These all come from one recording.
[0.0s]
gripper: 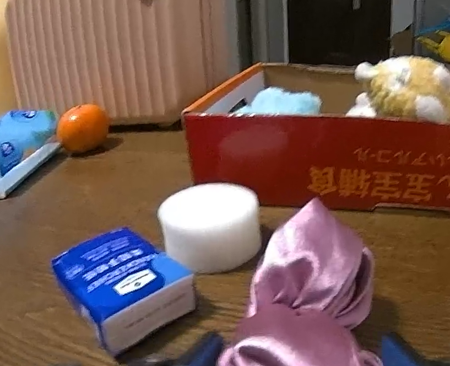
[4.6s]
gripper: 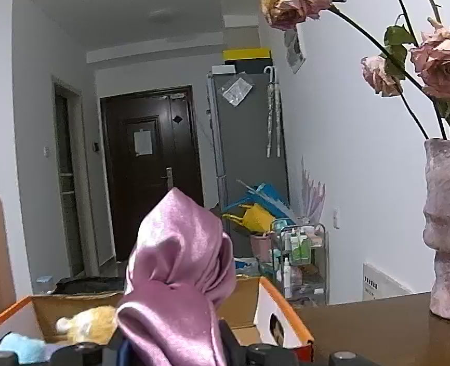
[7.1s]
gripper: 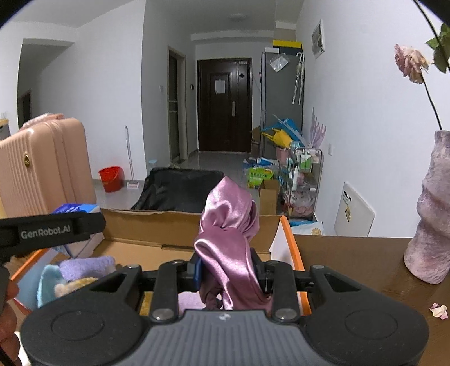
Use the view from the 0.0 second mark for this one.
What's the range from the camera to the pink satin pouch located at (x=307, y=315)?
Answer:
Roughly 5 in.
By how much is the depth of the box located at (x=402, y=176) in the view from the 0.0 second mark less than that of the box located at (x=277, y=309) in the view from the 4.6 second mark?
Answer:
6 in.
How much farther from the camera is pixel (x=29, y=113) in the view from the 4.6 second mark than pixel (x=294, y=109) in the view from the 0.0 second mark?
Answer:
100 in.
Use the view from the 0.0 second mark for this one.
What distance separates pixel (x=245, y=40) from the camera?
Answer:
Roughly 149 in.
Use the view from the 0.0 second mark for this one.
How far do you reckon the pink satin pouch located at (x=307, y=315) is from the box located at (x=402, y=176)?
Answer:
Roughly 7 in.
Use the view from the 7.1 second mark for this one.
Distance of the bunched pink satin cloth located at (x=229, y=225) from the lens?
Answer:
Roughly 6 in.
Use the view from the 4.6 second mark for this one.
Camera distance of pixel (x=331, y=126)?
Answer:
Roughly 71 in.
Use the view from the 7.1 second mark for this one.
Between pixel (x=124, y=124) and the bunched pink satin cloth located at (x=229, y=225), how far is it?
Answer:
Roughly 110 in.
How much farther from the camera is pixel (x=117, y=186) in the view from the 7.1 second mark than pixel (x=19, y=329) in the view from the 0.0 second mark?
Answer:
96 in.
